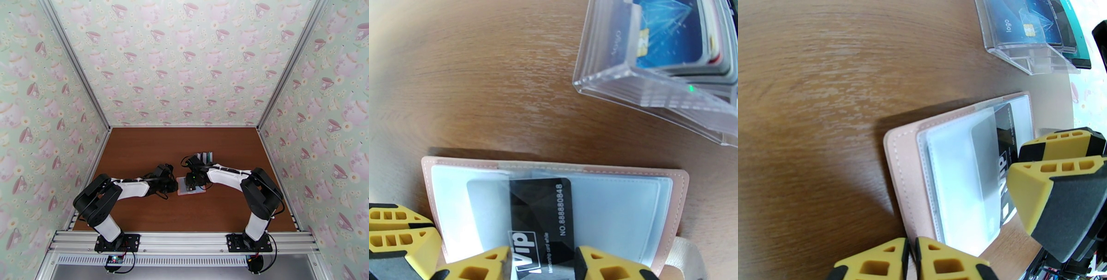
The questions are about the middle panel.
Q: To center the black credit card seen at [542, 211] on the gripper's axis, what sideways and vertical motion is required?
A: left: 6 millimetres / up: 16 millimetres
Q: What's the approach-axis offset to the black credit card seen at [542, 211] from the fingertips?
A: about 12 millimetres
